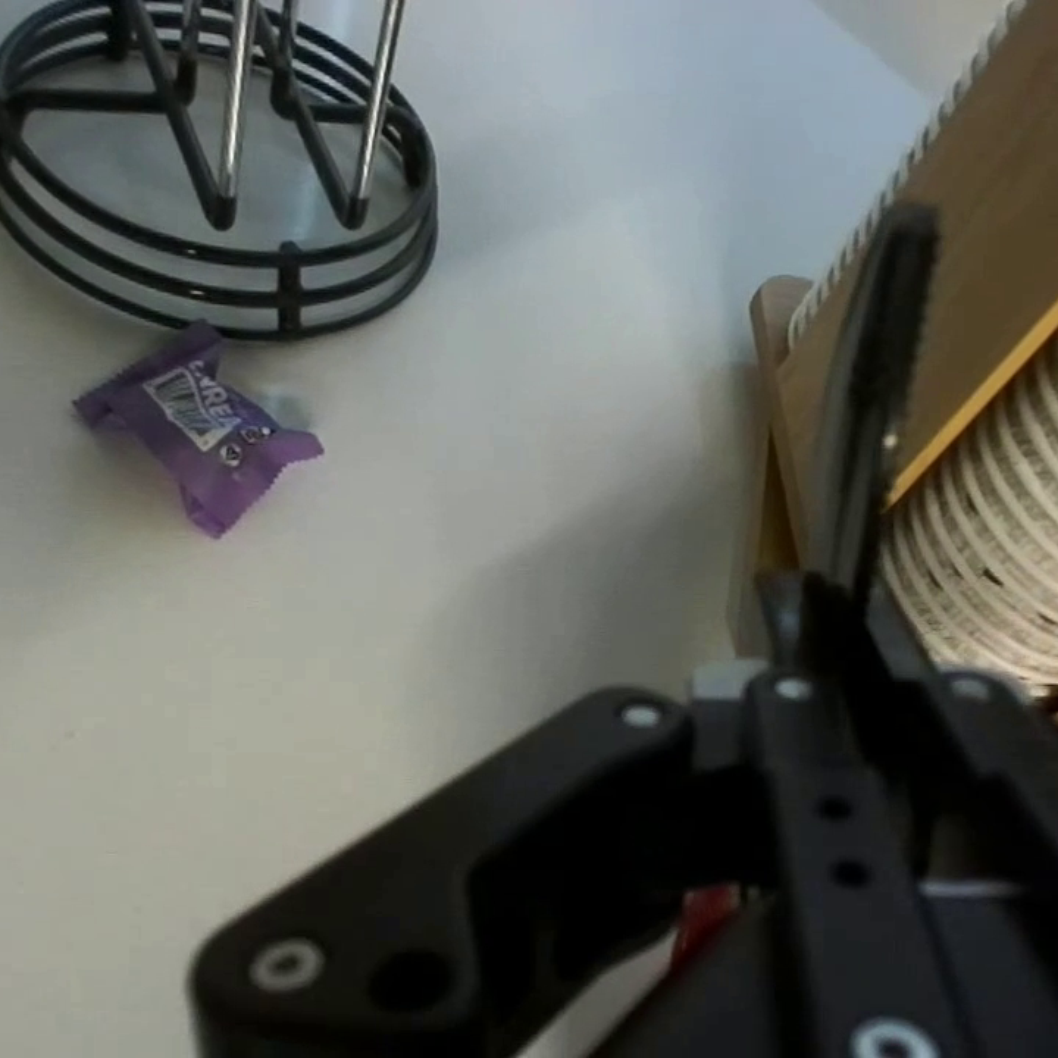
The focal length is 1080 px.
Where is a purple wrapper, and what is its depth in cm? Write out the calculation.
Location: (222, 445)
Opposite edges: (137, 362), (262, 495)
Size in pixels = √((262 − 137)² + (495 − 362)²) = 183 px
Actual size ≈ 5.8 cm
Distance = focal length × actual size / size in pixels = 1080 × 5.8 / 183 = 34.2 cm
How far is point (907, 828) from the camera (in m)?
0.13
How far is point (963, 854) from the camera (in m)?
0.12
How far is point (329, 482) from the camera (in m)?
0.36
